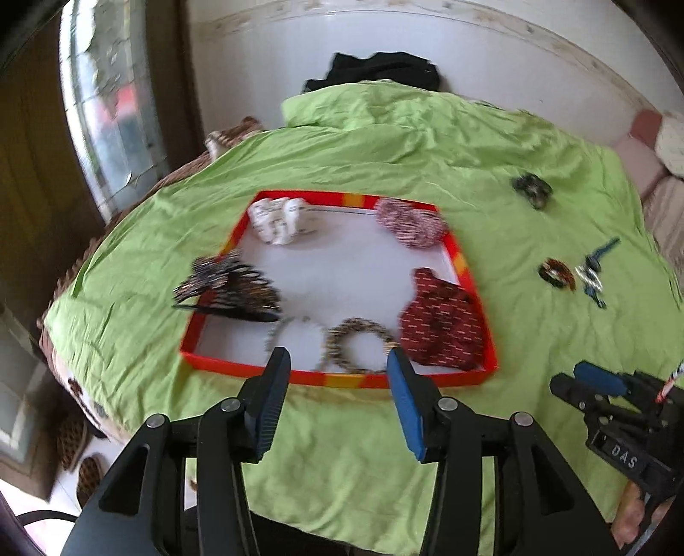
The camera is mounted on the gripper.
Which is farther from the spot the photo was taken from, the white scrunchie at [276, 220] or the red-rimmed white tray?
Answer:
the white scrunchie
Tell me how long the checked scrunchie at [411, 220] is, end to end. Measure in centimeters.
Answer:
9.2 centimeters
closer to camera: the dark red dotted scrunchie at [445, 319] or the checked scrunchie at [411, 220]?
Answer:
the dark red dotted scrunchie
